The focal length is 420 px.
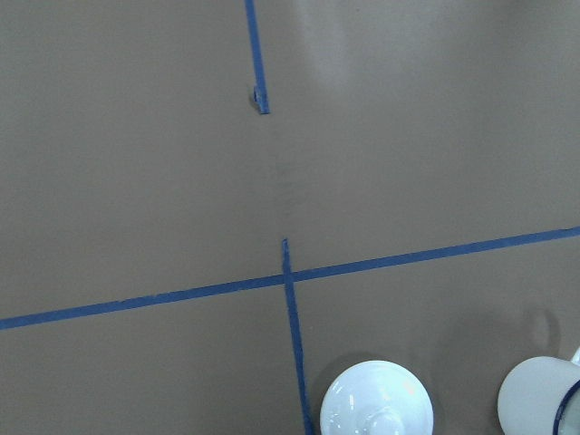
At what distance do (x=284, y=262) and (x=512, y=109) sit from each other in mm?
303

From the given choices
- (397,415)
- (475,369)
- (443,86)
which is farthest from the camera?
(443,86)

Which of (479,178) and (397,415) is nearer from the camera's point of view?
(397,415)

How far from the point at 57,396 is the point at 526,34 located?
2.058ft

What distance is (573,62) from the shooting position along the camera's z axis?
0.47m

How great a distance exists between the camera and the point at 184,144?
441 millimetres

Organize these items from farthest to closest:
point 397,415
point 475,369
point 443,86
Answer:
point 443,86, point 475,369, point 397,415

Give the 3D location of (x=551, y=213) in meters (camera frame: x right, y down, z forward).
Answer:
(0.279, -0.006, 0.448)

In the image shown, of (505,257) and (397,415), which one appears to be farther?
(505,257)

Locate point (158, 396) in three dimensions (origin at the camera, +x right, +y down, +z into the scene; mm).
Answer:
(-127, 171, 405)

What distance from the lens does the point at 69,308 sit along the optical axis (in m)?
0.41

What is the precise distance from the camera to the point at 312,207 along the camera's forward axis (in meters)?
0.44

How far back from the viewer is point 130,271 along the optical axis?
1.379 feet

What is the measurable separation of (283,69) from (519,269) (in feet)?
1.08

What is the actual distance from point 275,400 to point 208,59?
0.36 metres

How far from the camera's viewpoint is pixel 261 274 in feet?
1.39

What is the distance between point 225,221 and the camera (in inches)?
16.97

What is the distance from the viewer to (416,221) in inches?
17.31

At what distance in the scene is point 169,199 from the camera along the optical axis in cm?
43.2

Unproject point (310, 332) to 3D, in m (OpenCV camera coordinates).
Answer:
(0.020, 0.113, 0.419)

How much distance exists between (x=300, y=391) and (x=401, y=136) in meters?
0.28

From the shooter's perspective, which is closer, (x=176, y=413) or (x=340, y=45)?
(x=176, y=413)

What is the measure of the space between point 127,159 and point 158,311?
0.520ft
